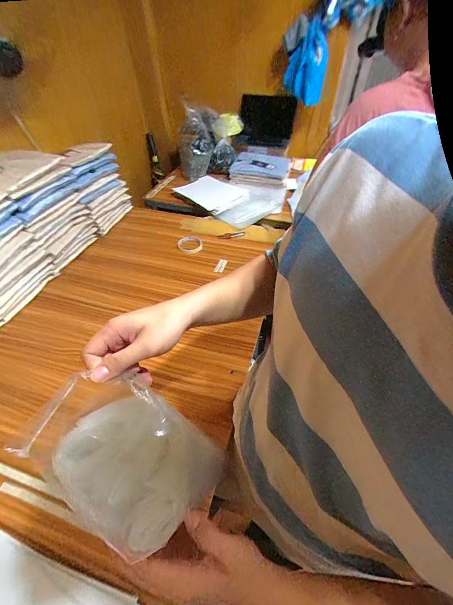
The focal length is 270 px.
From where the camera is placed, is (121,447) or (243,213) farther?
(243,213)

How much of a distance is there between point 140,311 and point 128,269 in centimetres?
59.9

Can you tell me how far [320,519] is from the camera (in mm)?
292

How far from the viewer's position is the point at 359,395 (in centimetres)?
21.1

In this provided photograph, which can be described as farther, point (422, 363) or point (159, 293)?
point (159, 293)

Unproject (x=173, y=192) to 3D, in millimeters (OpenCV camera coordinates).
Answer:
(-235, -494, 1206)

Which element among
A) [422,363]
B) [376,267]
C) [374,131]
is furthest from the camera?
[374,131]

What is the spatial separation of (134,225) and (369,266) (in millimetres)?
990

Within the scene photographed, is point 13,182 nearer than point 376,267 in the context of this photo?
No

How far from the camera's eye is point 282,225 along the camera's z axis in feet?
3.350

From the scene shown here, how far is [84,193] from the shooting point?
0.889 m

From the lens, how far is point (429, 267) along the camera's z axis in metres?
0.170

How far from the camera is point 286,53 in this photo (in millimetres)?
1076

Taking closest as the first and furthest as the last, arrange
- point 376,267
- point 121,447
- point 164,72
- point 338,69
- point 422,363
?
point 422,363 < point 376,267 < point 121,447 < point 164,72 < point 338,69

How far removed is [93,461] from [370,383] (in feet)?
0.945

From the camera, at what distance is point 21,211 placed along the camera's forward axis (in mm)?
698

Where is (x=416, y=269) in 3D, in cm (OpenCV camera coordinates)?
(12.6, -2.2, 17.9)

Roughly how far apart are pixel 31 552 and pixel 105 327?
0.378 meters

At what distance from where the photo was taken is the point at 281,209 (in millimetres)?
1082

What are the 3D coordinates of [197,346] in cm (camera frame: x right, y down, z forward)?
(-7.1, 10.9, 66.2)

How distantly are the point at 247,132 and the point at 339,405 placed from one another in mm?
1481

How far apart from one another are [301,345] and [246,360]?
1.285 ft

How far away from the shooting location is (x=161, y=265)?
88.0 cm
